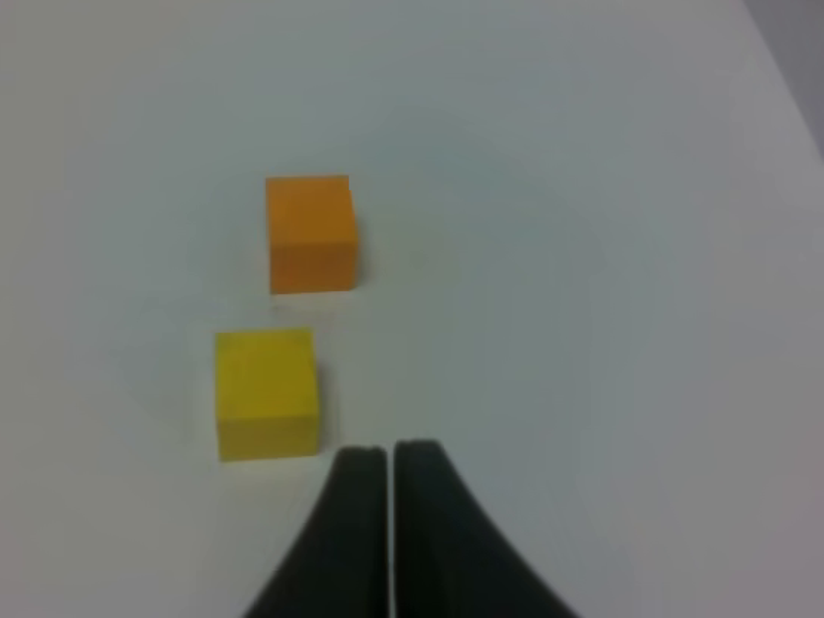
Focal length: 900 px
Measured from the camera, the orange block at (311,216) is 42 cm away.
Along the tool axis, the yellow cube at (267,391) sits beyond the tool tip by 21 cm.
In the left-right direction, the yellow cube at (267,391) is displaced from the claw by 3 cm left.
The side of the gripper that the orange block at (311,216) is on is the left.
